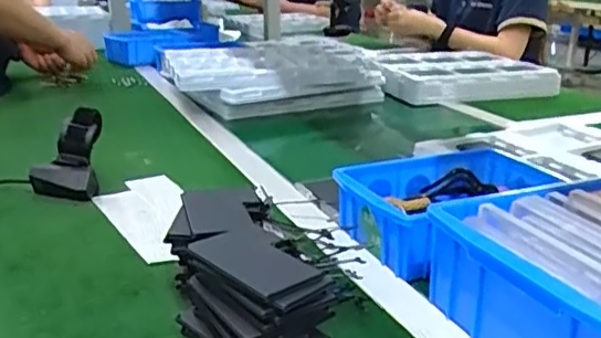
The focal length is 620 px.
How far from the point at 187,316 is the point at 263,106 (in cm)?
68.1

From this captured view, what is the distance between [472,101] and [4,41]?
860 millimetres

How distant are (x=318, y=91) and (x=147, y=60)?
0.555 m

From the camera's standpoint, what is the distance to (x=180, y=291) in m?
0.495

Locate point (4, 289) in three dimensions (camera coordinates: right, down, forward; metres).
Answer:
(-0.236, 0.097, 0.499)

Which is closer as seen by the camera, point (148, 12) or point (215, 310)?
point (215, 310)

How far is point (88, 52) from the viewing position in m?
1.191

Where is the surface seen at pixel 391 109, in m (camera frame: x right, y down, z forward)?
(0.173, -0.112, 1.181)

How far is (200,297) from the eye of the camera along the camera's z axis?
0.414 meters

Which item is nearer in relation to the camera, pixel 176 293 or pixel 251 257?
pixel 251 257

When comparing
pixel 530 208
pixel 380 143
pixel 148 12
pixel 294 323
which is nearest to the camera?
pixel 294 323

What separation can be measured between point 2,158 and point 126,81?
0.540 metres

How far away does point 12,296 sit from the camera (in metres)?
0.489

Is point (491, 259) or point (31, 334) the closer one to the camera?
point (491, 259)

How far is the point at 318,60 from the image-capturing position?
3.852 ft

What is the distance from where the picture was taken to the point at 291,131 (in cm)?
111.1

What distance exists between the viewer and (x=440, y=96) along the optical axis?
1.153 metres

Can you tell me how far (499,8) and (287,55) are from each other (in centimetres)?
68.2

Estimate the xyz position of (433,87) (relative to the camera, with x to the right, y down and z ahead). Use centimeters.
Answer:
(24.4, -14.9, 114.3)

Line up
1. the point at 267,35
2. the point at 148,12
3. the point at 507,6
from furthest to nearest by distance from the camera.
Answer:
the point at 267,35
the point at 148,12
the point at 507,6

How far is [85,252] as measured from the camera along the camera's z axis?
1.834 feet

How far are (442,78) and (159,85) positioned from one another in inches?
25.69

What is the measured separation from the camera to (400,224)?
51.0 cm
